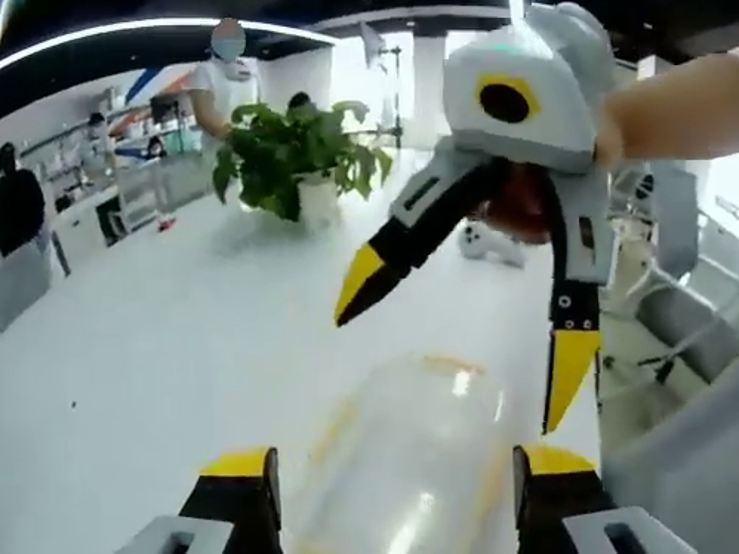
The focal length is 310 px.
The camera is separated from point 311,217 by 61.1 cm.
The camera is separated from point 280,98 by 543.5 cm.
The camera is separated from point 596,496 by 5.1 cm.
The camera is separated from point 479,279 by 48.0 cm.
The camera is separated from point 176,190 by 232.9 cm.
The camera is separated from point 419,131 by 508.4 cm.
